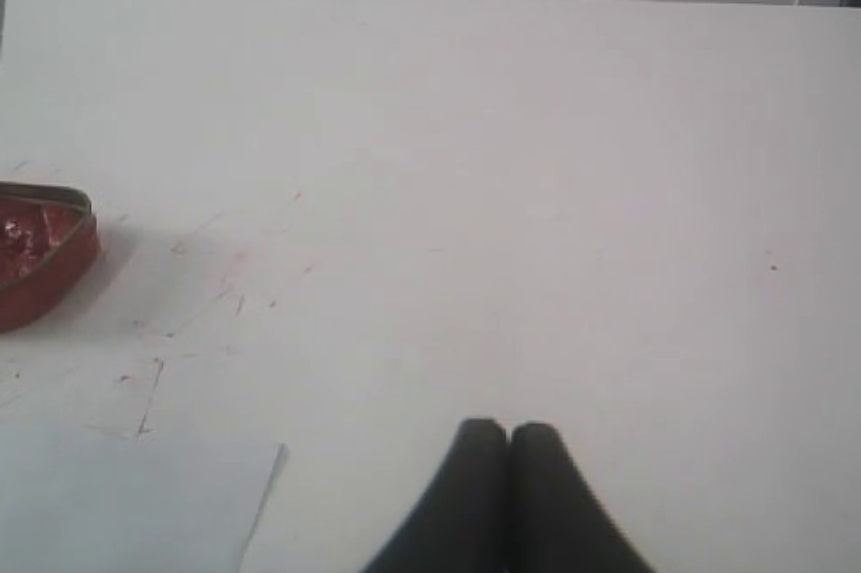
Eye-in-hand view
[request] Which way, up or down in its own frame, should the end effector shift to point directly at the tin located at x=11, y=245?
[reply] Shift down.
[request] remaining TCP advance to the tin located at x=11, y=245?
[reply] 27.5 cm in the pointing direction.
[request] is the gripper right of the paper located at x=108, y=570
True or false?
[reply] true
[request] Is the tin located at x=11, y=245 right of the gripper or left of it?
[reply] Left, that's it.
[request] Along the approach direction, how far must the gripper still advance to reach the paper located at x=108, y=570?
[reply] Still 13.3 cm.
